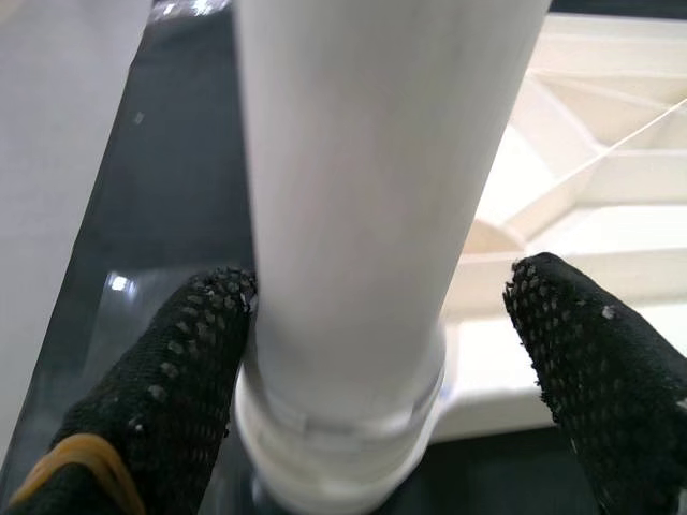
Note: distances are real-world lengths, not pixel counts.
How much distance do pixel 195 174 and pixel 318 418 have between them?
17.1cm

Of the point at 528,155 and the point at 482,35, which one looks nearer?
the point at 482,35

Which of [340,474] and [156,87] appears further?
[156,87]

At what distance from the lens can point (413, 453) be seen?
0.104 m

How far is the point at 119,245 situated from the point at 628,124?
0.296 m

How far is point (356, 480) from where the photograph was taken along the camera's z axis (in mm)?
98

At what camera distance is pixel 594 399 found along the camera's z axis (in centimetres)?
6.9

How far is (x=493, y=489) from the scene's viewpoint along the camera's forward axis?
12.5cm

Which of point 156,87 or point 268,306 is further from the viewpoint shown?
point 156,87

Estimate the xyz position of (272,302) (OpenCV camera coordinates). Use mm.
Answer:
(-13, 9, 76)

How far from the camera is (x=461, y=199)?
61 mm

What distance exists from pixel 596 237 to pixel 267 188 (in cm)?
19.8

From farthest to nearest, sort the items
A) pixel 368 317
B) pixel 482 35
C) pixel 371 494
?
1. pixel 371 494
2. pixel 368 317
3. pixel 482 35

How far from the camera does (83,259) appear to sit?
183 mm

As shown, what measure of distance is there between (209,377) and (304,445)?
3.5 centimetres

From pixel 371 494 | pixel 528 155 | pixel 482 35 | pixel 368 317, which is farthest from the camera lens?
pixel 528 155

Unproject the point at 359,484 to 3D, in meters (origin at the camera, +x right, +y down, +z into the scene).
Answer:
(0.003, 0.053, 0.099)

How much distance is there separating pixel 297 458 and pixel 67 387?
3.73 inches

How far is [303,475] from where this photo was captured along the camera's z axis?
9.7 centimetres

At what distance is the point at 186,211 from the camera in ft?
0.676

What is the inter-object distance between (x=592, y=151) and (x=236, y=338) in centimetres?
22.1

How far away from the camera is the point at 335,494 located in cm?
9.9

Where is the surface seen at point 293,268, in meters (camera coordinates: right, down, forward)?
(-0.008, 0.003, 0.068)
